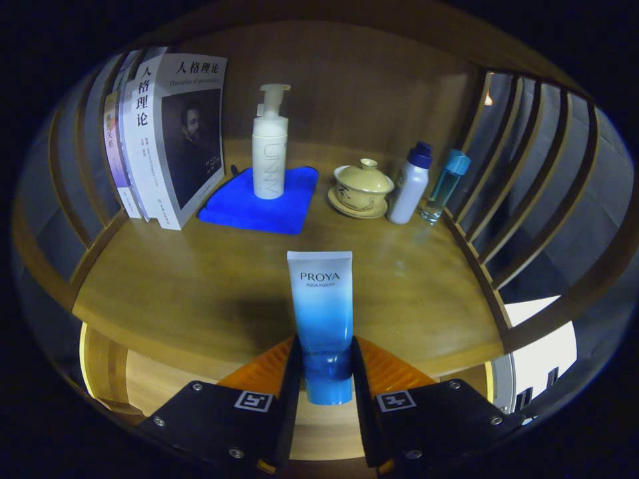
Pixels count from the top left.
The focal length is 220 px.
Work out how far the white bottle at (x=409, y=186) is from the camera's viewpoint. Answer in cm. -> 25.4 cm
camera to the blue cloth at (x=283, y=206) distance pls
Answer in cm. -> 26.8 cm
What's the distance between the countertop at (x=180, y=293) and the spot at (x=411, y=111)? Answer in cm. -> 41.7 cm
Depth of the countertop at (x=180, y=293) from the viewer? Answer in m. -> 0.176 m
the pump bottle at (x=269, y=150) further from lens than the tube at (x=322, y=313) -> yes
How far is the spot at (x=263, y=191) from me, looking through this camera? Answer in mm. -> 271 mm
